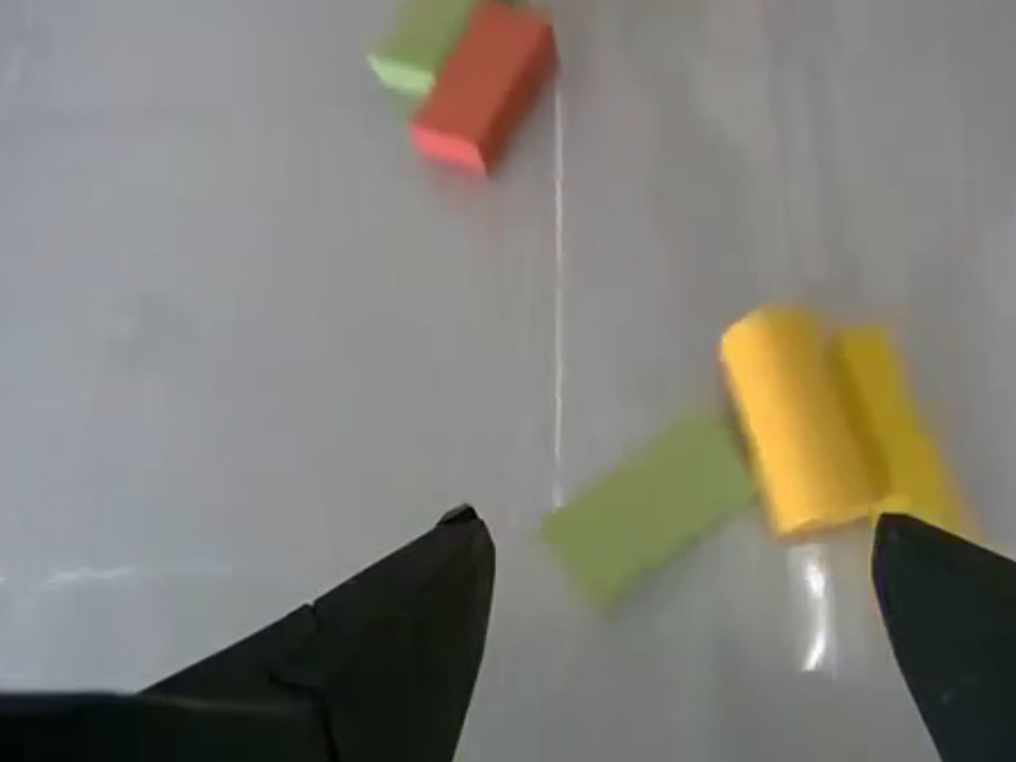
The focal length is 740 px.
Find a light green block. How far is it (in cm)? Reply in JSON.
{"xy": [637, 519], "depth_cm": 21.8}
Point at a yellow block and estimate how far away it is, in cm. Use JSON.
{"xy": [812, 462], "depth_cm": 19.3}
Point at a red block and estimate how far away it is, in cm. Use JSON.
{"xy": [469, 114], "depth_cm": 25.6}
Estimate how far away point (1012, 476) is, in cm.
21.6
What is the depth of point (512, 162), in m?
0.265
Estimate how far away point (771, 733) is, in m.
0.199
